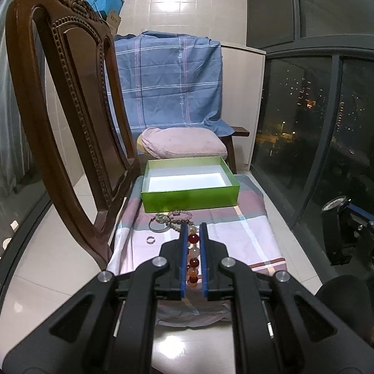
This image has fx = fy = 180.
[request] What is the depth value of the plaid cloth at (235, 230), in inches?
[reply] Maybe 17.3 in.
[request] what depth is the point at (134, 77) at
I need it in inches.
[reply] Roughly 40.8 in.
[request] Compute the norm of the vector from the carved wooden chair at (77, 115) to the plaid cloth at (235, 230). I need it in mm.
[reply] I get 447 mm.
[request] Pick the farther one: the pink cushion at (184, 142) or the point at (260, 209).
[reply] Looks like the pink cushion at (184, 142).
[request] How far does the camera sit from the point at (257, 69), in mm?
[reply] Around 1096 mm.
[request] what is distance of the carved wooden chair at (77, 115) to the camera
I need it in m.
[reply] It's about 0.260 m away.
